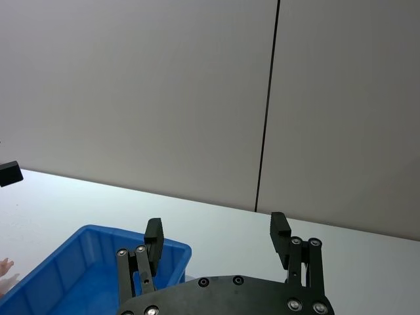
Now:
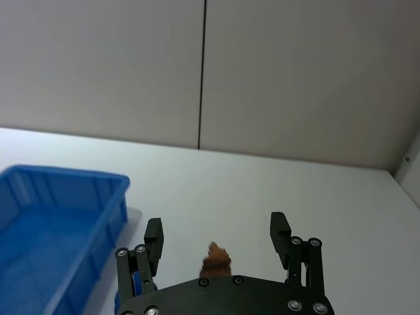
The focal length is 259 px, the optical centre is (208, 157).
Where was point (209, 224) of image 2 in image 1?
hidden
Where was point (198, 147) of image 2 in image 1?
[255, 210]
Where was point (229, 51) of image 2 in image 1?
[293, 118]
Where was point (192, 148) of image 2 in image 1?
[249, 210]
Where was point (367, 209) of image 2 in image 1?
out of view
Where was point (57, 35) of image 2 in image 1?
[133, 103]
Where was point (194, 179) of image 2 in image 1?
[253, 247]
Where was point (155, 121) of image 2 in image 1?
[213, 181]
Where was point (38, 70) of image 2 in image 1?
[113, 131]
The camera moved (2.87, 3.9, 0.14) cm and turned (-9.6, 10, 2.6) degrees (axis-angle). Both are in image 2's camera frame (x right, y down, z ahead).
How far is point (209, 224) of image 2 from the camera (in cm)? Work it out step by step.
In image 1: hidden, so can't triangulate
Depth by eye ~ 40.1 cm
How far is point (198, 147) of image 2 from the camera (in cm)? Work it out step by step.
In image 1: (255, 210)
Lens distortion: small
With the camera's turn undone = (255, 210) rotated by (9.6, -10, -2.6) degrees = (210, 164)
Disparity in y = 164 - 147 = 17 px
Pixels from centre = 164 - 157 = 7 px
Depth = (focal length * move down - pixels from centre * move ahead) / disparity = (259 * 3.9 - 7 * 0.14) / 17 = (1010.1 - 0.98) / 17 = 1009.12 / 17 = 59.4 cm
